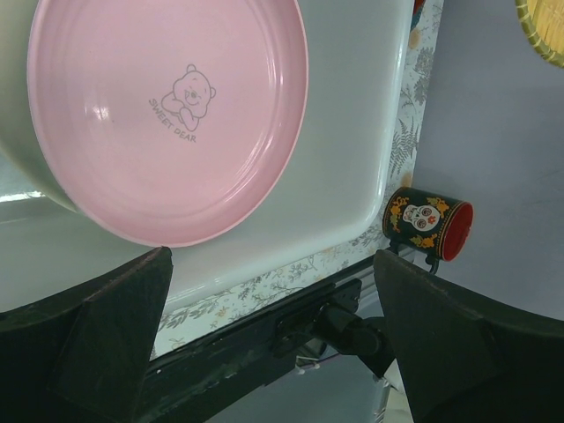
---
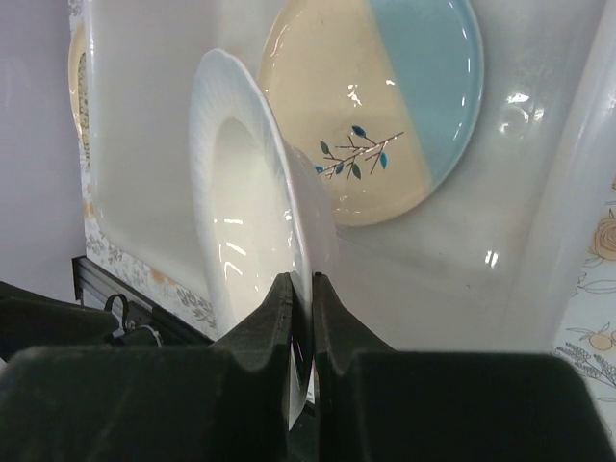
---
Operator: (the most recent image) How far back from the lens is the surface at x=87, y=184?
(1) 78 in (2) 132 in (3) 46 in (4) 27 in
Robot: (4)
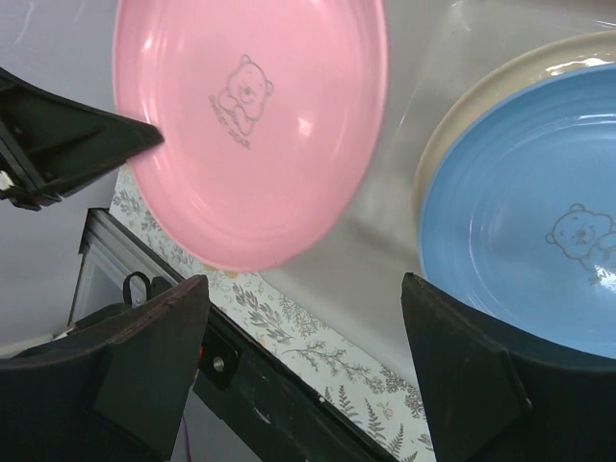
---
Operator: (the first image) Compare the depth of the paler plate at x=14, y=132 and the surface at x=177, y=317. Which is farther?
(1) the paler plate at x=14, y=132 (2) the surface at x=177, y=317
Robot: (2)
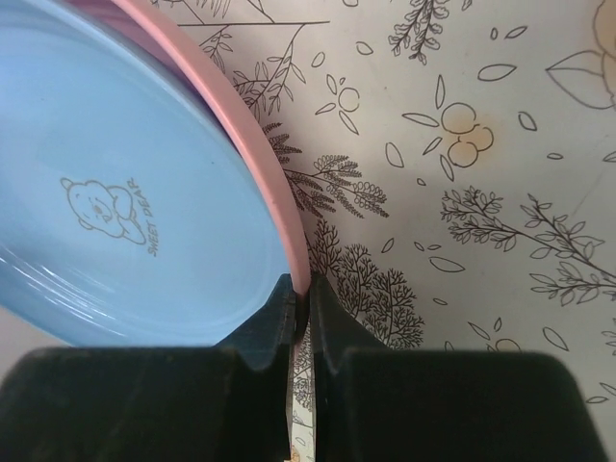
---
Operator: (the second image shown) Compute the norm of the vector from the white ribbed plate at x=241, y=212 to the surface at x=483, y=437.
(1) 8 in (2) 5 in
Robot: (1)
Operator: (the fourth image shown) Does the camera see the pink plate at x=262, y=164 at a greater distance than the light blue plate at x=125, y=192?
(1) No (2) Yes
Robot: (1)
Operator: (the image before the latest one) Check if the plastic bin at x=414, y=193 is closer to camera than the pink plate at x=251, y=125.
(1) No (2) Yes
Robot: (1)
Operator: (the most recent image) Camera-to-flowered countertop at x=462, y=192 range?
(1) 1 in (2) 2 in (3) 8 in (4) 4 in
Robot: (4)
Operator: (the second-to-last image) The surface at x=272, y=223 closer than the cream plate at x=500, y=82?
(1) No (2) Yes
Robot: (2)
